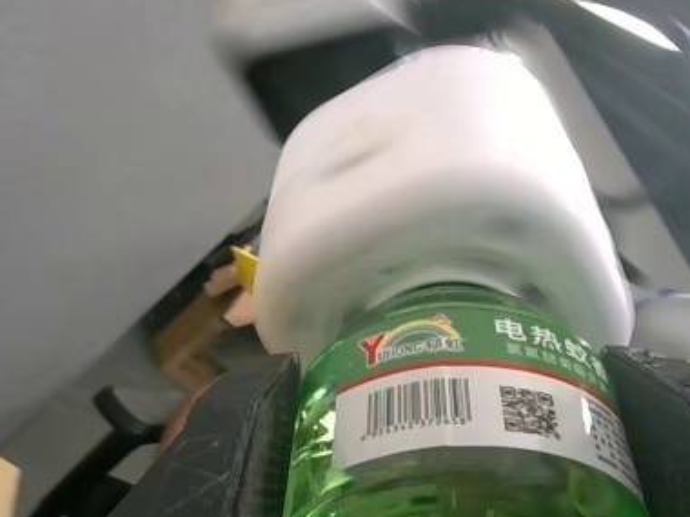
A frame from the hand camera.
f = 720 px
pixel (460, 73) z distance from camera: 11.6 cm
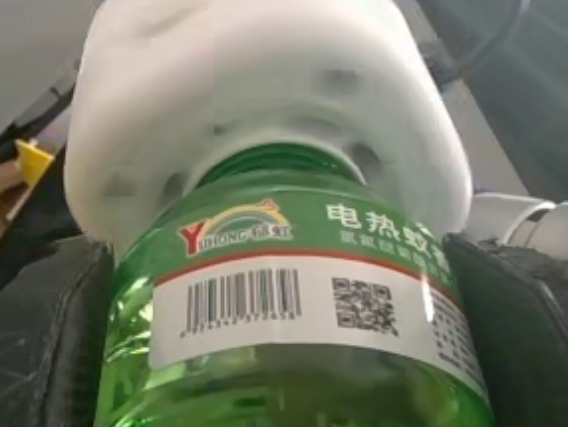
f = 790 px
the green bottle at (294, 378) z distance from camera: 7.0 cm
